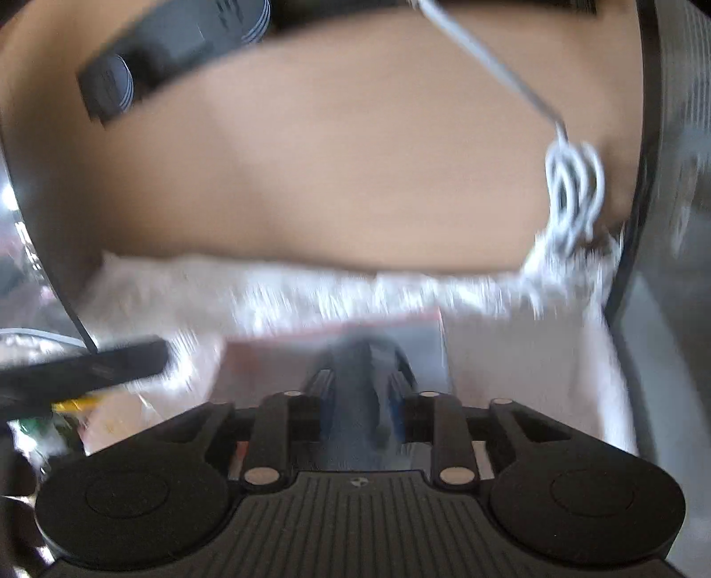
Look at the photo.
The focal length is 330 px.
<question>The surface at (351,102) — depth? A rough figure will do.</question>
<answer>I'd estimate 22 cm.</answer>
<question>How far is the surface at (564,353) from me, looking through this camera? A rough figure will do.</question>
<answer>25 cm.</answer>
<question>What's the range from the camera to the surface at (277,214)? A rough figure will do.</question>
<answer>It's 30 cm away.</answer>
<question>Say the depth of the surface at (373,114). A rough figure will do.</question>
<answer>23 cm.</answer>
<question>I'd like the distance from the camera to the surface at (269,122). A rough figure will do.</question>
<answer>Estimated at 24 cm.</answer>
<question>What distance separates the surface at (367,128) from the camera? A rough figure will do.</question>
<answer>Roughly 24 cm from the viewpoint.</answer>
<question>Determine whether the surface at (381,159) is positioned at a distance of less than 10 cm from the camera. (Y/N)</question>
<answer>N</answer>
